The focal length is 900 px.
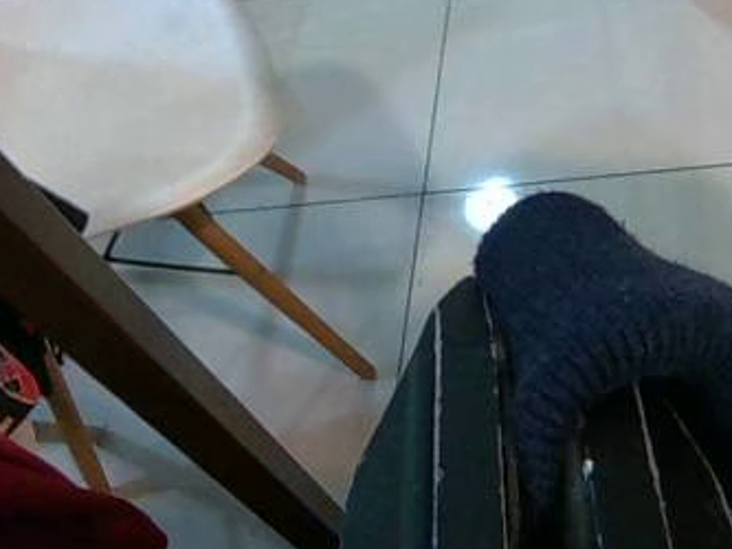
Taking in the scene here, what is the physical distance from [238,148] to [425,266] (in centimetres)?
41.6

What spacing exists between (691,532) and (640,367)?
0.014 meters

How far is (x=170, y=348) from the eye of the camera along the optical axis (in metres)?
0.617

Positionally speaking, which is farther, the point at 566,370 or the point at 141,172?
the point at 141,172

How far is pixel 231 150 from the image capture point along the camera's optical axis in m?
0.833

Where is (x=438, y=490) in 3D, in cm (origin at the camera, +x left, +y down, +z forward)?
(-0.6, 1.7, 7.1)

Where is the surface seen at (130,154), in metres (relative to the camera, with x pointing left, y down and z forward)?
(0.221, -0.115, 0.864)

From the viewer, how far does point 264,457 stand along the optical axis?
72.5cm

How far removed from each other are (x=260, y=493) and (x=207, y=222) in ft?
0.915

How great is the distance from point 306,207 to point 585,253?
1.251 meters

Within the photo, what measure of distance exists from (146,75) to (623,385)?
0.912 metres

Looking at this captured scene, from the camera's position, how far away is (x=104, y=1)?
99.6 cm

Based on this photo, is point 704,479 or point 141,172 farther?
point 141,172

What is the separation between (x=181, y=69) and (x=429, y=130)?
50.1 centimetres

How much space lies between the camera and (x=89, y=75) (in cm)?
94.9

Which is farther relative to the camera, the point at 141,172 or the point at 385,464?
the point at 141,172

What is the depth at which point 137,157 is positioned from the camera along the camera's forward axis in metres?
0.860

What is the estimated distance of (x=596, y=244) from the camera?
8.9 centimetres

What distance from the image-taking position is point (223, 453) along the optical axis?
0.696 m

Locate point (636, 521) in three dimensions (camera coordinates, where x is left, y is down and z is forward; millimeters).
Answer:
(-20, 19, 68)

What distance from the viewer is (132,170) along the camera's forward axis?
85.0cm
